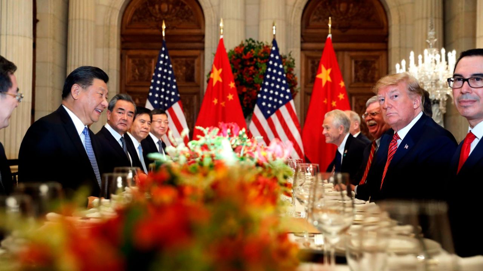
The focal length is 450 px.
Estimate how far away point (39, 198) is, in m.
1.04
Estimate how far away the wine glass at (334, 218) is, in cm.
119.8
